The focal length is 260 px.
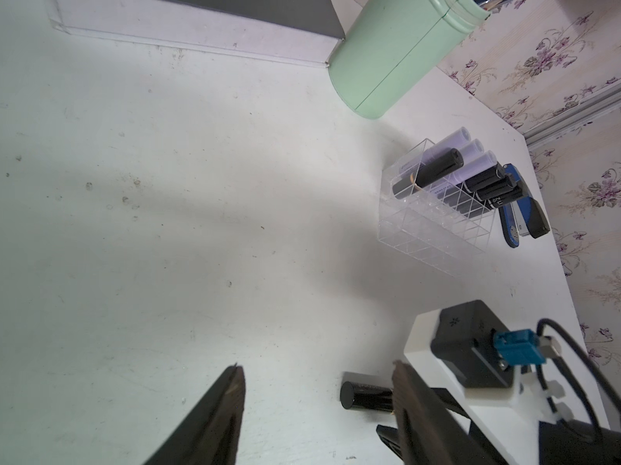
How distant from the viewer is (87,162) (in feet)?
0.618

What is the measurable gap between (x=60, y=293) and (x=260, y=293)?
12.4cm

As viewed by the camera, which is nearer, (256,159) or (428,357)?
(428,357)

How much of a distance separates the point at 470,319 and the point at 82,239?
242 millimetres

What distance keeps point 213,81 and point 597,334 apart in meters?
0.897

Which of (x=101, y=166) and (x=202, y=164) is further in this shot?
(x=202, y=164)

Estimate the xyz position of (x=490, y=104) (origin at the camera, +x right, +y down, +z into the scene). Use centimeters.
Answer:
(47.7, -32.0, 66.9)

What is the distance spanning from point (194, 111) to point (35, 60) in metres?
0.102

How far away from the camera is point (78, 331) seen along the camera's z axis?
0.536 feet

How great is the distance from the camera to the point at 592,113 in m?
0.638

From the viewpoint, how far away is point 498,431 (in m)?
0.148

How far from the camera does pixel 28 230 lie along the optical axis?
0.165 metres

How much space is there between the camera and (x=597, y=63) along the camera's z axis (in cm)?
56.1

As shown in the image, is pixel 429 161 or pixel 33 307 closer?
pixel 33 307

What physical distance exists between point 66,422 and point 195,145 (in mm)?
190

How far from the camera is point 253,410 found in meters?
0.196

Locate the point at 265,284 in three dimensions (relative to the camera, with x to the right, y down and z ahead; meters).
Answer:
(-0.038, 0.042, 0.226)

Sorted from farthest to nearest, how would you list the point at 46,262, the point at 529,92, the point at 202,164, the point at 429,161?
the point at 529,92
the point at 429,161
the point at 202,164
the point at 46,262

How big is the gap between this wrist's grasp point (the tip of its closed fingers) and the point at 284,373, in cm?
13.4

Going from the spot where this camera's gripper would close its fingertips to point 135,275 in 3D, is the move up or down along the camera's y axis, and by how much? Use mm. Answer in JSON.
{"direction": "up", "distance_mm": 22}

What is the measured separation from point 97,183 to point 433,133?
0.464 metres

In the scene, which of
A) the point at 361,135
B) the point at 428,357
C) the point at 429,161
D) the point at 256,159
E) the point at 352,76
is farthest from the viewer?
the point at 361,135

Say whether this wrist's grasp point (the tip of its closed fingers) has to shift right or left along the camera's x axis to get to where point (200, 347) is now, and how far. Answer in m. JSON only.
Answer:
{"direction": "left", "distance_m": 0.082}

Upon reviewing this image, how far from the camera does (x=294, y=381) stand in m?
0.216

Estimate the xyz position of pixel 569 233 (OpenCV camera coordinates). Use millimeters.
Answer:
(678, 2, 652)

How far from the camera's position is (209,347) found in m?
0.194

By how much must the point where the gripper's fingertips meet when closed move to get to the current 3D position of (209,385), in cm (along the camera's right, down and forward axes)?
(-7.4, 5.1, 9.2)
